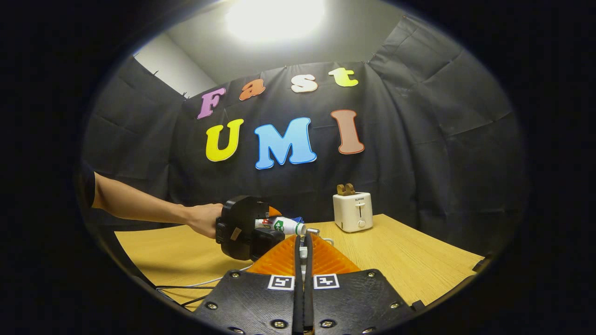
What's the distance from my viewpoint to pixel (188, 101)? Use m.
Roughly 1.040 meters
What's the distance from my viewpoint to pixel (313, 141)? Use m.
Roughly 0.816 meters
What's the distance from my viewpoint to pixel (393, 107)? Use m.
Roughly 0.723 meters
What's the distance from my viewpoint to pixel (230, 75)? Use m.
Roughly 1.698 meters
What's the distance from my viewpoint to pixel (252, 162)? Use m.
Roughly 0.839 meters
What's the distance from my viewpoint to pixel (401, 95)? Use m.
Roughly 0.709 meters
